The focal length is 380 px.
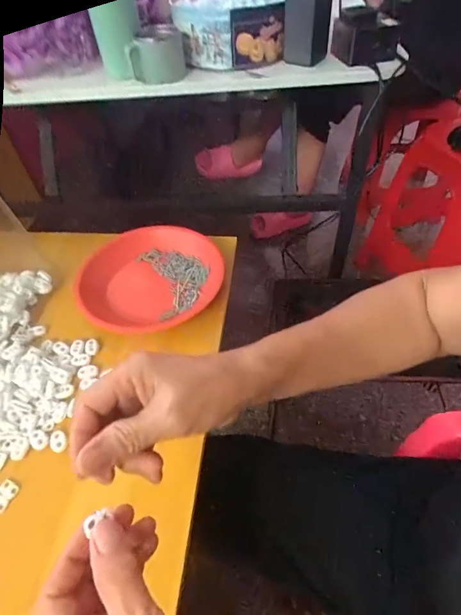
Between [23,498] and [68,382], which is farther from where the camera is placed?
[68,382]

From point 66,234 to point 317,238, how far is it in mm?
430

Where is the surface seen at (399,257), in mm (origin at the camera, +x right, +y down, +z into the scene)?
(538, -158, 1207)

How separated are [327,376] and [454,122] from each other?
0.83 m

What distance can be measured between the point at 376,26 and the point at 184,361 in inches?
22.49

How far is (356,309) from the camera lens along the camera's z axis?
35.2 centimetres

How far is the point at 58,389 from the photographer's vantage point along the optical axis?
419 millimetres

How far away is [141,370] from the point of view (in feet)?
0.83

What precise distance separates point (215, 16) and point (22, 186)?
1.624 feet

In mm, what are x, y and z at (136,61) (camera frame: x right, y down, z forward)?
(-140, -366, 564)

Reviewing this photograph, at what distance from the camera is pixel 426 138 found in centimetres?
87.2

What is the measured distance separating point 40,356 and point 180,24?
52.7cm

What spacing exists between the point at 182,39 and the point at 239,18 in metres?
0.09

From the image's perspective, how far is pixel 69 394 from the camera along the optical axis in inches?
16.51

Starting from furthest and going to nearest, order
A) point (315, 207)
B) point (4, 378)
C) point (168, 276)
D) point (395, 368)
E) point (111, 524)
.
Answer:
1. point (315, 207)
2. point (168, 276)
3. point (4, 378)
4. point (395, 368)
5. point (111, 524)

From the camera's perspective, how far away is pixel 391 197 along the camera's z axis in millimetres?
1008

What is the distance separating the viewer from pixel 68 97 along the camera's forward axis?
605 millimetres

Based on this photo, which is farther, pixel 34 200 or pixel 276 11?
pixel 34 200

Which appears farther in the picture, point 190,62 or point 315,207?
point 315,207

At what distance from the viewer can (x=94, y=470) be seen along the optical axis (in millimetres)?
226

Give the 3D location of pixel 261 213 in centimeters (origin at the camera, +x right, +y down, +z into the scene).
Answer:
(6.3, -19.1, 76.5)

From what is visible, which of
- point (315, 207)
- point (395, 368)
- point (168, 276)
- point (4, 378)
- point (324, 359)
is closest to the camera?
point (324, 359)

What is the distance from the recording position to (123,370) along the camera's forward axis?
253 mm
